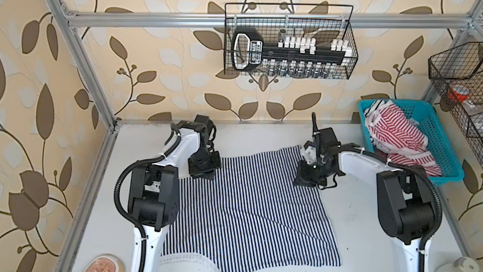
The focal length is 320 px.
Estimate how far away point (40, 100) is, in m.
0.851
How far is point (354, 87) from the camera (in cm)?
113.9
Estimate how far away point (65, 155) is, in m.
0.991
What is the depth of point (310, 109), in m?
1.218
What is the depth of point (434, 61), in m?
0.867
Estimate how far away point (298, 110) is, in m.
1.208
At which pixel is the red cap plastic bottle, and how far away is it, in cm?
(456, 91), 89.5 cm
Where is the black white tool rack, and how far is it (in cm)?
(288, 57), 85.8 cm
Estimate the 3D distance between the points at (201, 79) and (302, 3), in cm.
40.9
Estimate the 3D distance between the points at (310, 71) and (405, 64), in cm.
40.2
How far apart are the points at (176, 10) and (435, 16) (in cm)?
75.7
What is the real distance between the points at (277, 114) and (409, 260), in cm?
74.8
